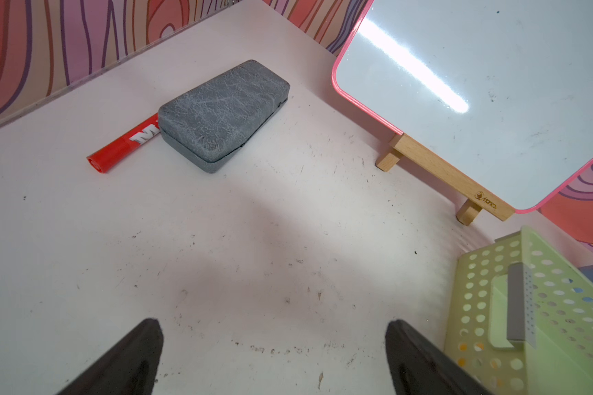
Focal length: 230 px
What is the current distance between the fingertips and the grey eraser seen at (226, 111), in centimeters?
About 20.6 cm.
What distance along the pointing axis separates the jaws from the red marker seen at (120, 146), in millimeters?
Close to 139 mm.
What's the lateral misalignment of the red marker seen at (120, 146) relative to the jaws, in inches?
I'd say 5.4 in left.
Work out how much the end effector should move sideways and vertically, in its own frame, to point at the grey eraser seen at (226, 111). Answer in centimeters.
The gripper should go 5.0 cm left and 6.0 cm up.
